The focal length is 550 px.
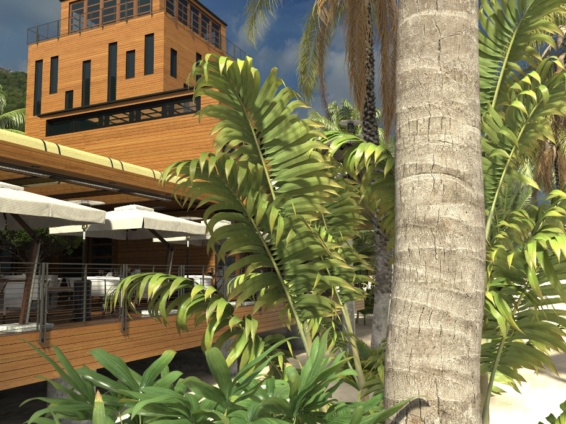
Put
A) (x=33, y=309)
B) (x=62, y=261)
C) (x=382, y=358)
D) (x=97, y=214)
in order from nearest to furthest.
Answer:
(x=382, y=358) < (x=97, y=214) < (x=33, y=309) < (x=62, y=261)

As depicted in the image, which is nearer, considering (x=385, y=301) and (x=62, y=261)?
(x=385, y=301)

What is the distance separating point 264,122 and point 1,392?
11119 millimetres

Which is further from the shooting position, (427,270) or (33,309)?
(33,309)

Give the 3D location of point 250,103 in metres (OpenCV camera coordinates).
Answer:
(-0.21, -0.72, 3.65)

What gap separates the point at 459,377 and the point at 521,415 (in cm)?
910

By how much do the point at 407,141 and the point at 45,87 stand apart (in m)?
34.5

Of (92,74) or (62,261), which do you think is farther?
(92,74)

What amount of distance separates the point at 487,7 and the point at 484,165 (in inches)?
48.5

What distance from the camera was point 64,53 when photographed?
1278 inches

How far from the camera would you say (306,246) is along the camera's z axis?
3652 millimetres

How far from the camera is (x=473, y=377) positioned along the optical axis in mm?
2307

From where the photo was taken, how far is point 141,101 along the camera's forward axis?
19.4 metres

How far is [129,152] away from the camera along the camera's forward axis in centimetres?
1940

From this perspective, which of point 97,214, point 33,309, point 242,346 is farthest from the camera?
point 33,309

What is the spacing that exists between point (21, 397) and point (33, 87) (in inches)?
1047

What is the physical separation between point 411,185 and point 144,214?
28.7 ft

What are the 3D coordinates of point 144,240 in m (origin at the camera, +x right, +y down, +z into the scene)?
(-4.74, 0.98, 18.76)

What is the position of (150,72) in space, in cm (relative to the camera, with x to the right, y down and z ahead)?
(-722, -761, 2980)

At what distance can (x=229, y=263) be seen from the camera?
18.4 metres

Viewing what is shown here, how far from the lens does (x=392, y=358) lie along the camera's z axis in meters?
2.39

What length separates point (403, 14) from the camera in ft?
8.56

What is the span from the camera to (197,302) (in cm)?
353
